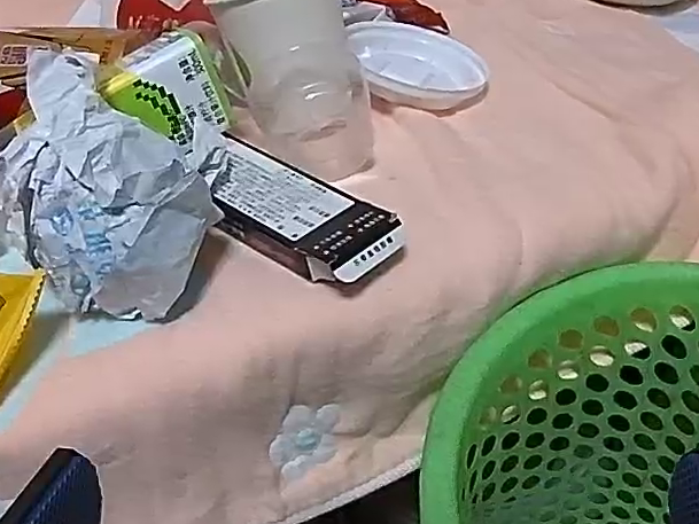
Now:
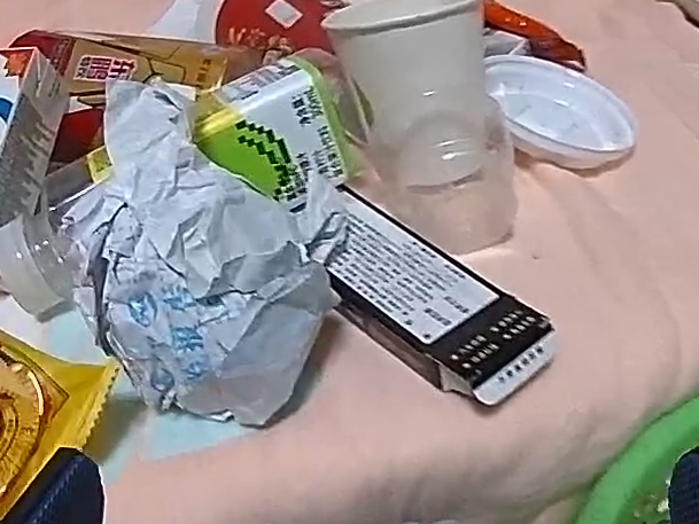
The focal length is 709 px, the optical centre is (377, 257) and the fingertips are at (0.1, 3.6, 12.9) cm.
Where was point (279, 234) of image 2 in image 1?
[168, 157]
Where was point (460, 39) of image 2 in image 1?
[320, 3]
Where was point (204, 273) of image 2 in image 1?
[109, 188]
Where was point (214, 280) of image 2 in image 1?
[116, 192]
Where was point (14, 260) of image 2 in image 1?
out of view
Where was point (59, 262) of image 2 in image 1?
out of view
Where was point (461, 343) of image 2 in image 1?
[323, 237]
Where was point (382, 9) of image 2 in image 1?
out of view
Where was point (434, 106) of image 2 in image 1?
[299, 60]
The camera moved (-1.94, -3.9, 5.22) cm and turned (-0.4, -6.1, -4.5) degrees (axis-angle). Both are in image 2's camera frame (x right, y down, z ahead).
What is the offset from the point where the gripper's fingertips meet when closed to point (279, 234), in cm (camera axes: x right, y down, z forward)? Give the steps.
Same point in image 1: (168, 157)
Lens distortion: small
Corrected for the turn = (168, 157) rotated by (0.4, 6.1, 4.5) degrees = (256, 142)
Parallax in y = 142 - 234 = -92 px
Pixels from centre = 142 - 257 = -115 px
Depth = (focal length * move down - pixels from centre * move ahead) / parallax = (709 * (-3.9) - (-115) * 5.22) / (-92) = (-2765.1 - (-600.3)) / (-92) = -2164.8 / (-92) = 23.5 cm
Right of the camera = (x - centre x) * depth / focal length = (279 - 377) * 23.5 / 709 = -3.2 cm
Down from the camera = (y - centre y) * depth / focal length = (234 - 257) * 23.5 / 709 = -0.8 cm
From the fingertips = (right, down, depth) - fingertips = (-3.2, -0.8, 23.5) - (0.1, 3.6, 12.9) = (-3.3, -4.4, 10.6) cm
Would closing now pinch that exact spot? no
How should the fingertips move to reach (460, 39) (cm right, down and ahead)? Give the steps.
Same point in image 1: (320, 3)
Lens distortion: too large to triangulate
Estimated depth: about 29.4 cm
Right of the camera: about 3.6 cm
Down from the camera: about -9.4 cm
From the fingertips = (right, down, depth) - fingertips = (3.6, -9.4, 29.4) - (0.1, 3.6, 12.9) = (3.5, -13.0, 16.5) cm
Would closing now pinch that exact spot? no
